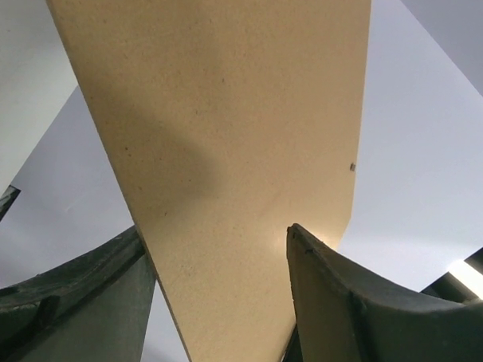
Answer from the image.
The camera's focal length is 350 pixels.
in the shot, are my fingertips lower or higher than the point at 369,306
Higher
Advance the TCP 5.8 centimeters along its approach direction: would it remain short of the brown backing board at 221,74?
No
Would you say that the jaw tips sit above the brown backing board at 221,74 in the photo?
No
